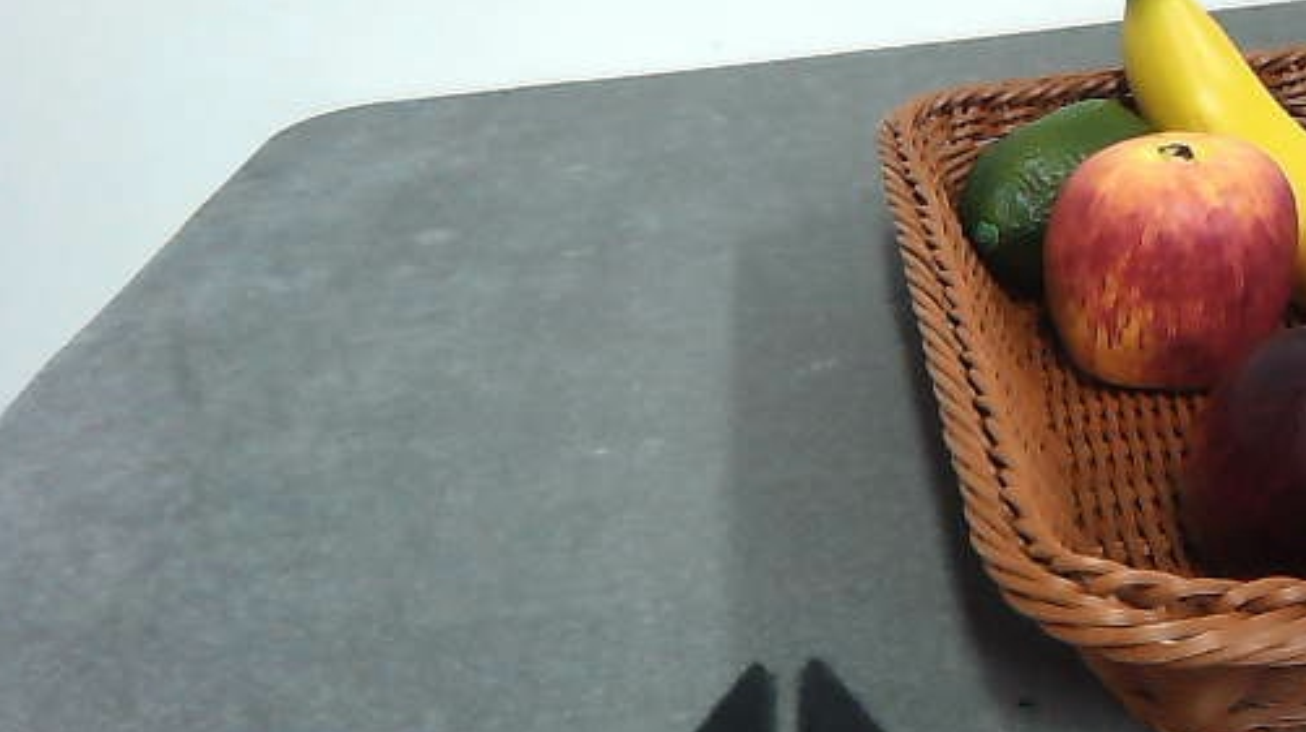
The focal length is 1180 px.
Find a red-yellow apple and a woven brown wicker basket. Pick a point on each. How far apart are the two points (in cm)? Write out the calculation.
Red-yellow apple: pixel (1171, 230), depth ≈ 31.2 cm
Woven brown wicker basket: pixel (1067, 462), depth ≈ 32.3 cm
Gap across the image ≈ 6.6 cm
Depth gap = 32.3 - 31.2 = 1.1 cm
Distance = sqrt(gap across the image^2 + depth gap^2) = sqrt(6.6^2 + 1.1^2) = 6.7 cm
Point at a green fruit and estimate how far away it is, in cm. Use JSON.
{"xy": [1010, 196], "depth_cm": 37.9}
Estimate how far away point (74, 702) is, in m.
0.298
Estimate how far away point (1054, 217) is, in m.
0.340
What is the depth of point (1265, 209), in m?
0.316
